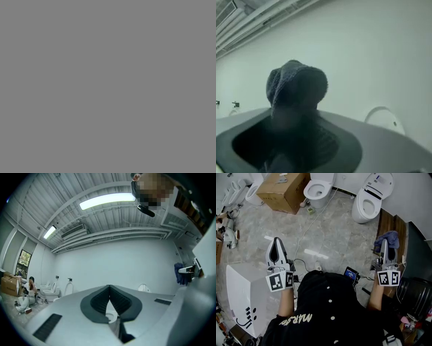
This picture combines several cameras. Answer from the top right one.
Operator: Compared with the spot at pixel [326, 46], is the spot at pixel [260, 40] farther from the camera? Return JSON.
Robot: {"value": true}
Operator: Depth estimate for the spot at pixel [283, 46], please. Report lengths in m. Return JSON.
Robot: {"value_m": 1.61}
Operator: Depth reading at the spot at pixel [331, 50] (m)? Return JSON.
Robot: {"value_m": 1.37}
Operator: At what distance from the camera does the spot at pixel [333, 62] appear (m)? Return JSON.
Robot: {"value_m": 1.35}
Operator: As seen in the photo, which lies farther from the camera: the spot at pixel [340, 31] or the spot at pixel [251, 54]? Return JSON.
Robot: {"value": "spot at pixel [251, 54]"}
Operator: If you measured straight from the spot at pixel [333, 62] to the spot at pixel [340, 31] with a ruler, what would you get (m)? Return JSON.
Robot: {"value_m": 0.41}
